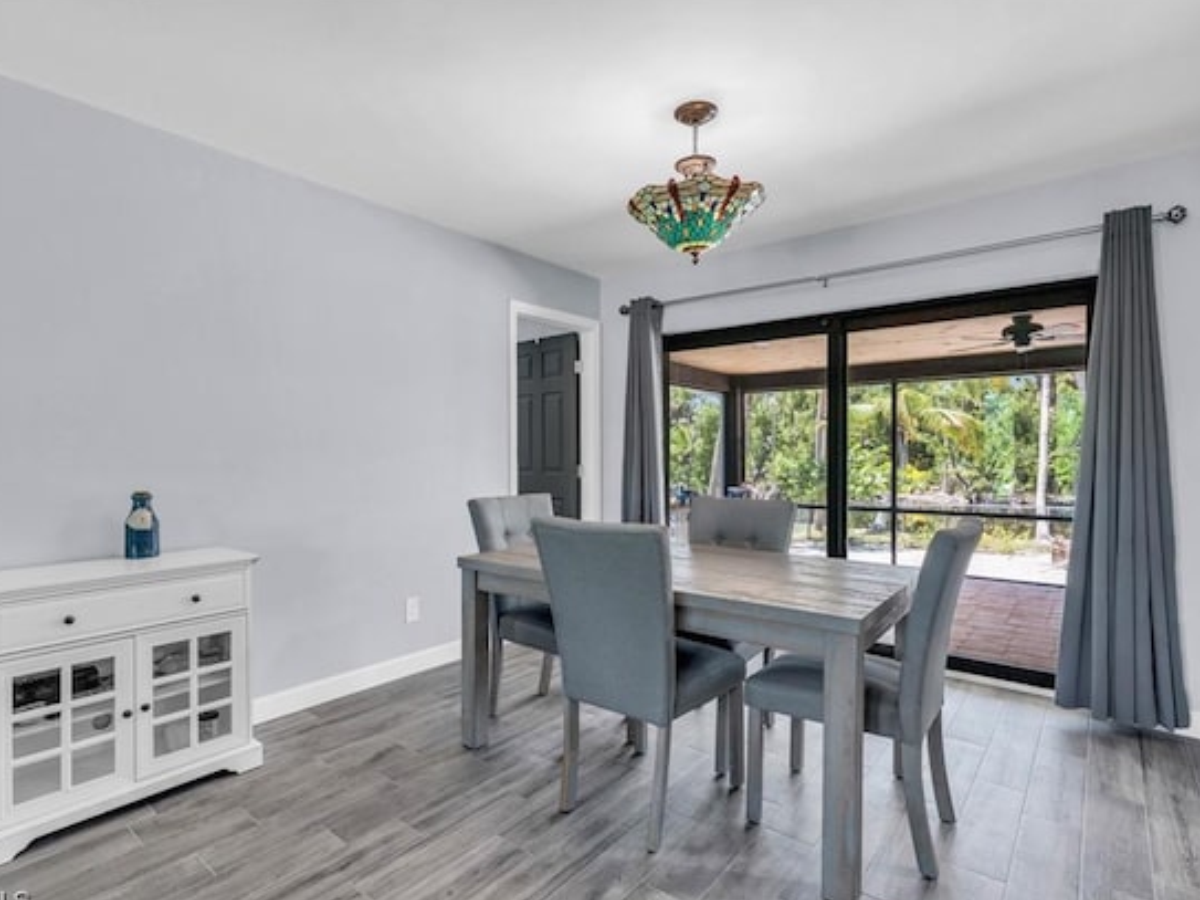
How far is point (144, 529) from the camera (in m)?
2.473
